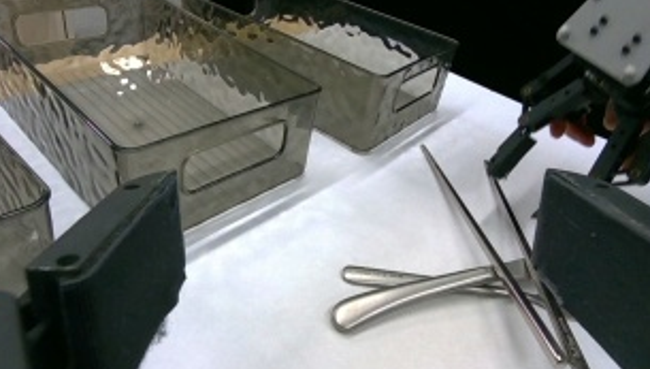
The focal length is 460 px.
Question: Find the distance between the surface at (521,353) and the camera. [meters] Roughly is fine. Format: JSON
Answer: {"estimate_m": 0.27}

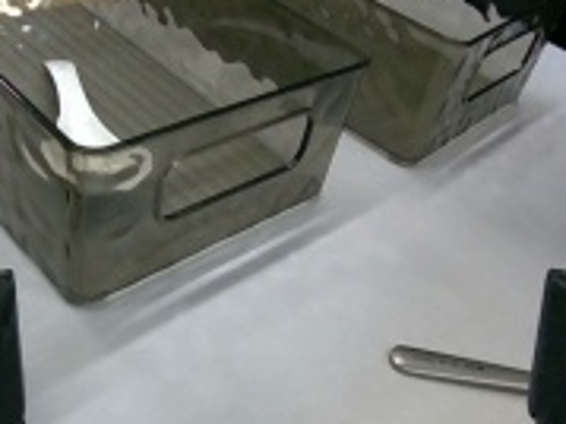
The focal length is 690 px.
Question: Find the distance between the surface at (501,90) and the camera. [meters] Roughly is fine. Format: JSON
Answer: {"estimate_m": 0.44}

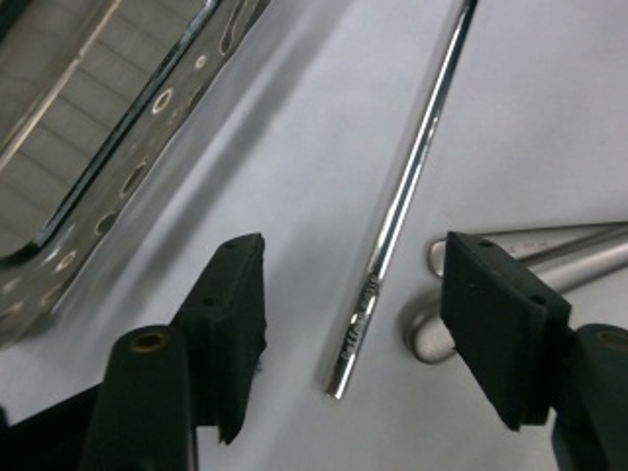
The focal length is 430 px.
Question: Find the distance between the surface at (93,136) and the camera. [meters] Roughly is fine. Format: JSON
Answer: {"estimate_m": 0.09}

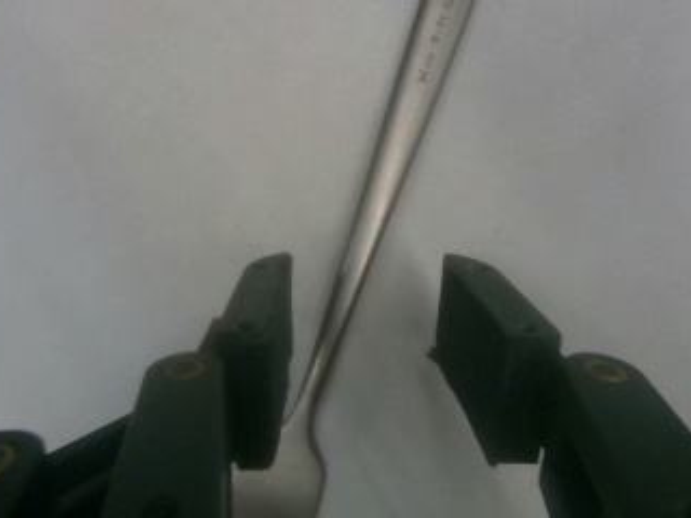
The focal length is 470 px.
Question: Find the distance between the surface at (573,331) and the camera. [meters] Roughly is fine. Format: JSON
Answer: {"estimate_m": 0.12}

